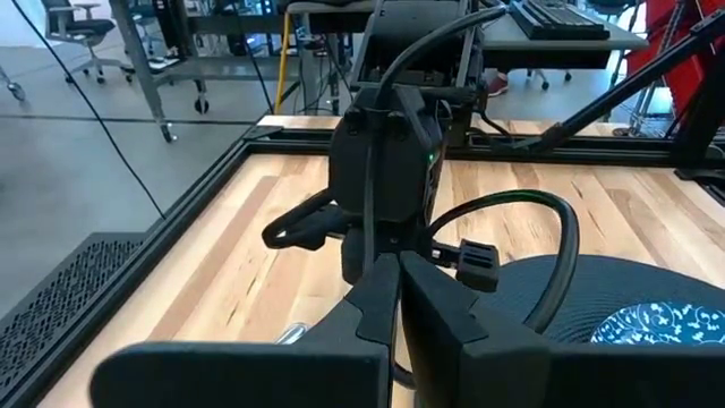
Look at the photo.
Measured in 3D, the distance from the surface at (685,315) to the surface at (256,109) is 320.4 cm.
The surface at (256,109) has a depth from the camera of 314.0 cm.
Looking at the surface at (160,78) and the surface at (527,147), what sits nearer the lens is the surface at (527,147).
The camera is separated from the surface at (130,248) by 81.1 cm.
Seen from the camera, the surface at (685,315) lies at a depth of 33.2 cm.
